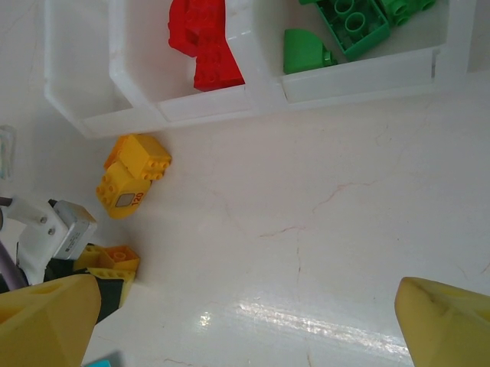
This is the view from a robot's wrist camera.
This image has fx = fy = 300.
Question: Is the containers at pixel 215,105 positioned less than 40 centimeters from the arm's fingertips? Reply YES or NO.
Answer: YES.

